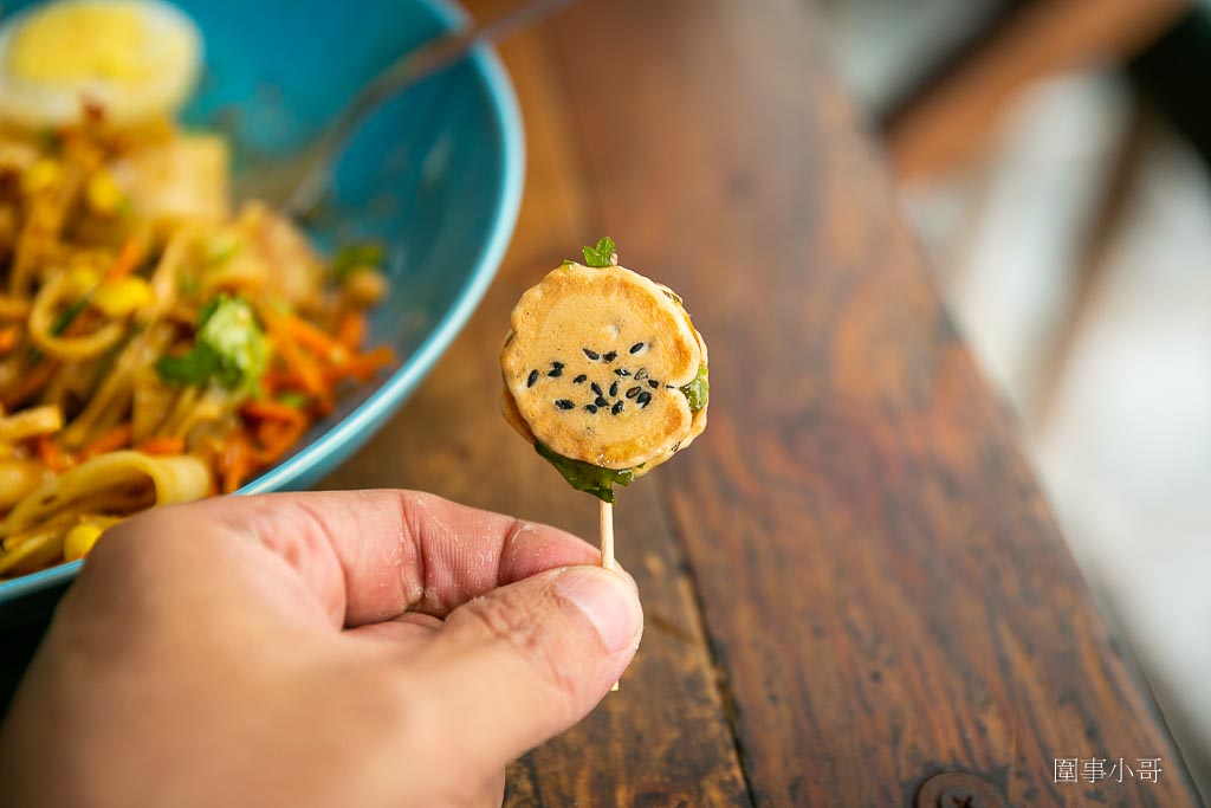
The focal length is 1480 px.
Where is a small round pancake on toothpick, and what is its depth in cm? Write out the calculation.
Position in the image: (604, 372)
Edge pixels: (585, 249), (626, 484)
Apparent span = sqrt((626 - 585)**2 + (484 - 249)**2) = 239 px
Actual span ~ 3.7 cm
Distance = focal length * actual span / apparent span = 1480 * 3.7 / 239 = 22.9 cm
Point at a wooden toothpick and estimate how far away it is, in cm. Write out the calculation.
Position in the image: (608, 543)
Edge pixels: (603, 499), (613, 691)
Apparent span = sqrt((613 - 603)**2 + (691 - 499)**2) = 192 px
Actual span ~ 3.0 cm
Distance = focal length * actual span / apparent span = 1480 * 3.0 / 192 = 23.1 cm
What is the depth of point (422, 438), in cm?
32.5
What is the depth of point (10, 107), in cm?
34.5
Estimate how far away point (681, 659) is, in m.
0.281
